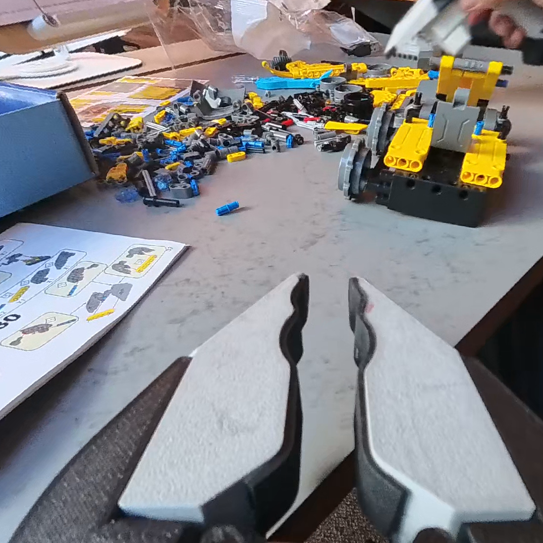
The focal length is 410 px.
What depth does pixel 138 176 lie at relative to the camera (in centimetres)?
33.9

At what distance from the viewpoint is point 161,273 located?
24.0 cm

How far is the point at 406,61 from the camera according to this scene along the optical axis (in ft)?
1.729

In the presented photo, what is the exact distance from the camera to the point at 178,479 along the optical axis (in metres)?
0.068

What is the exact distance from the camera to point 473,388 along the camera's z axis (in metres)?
0.079

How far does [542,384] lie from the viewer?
0.967 ft

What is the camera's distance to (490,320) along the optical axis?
190mm

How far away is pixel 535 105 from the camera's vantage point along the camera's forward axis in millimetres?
414

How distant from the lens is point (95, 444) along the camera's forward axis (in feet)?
0.251
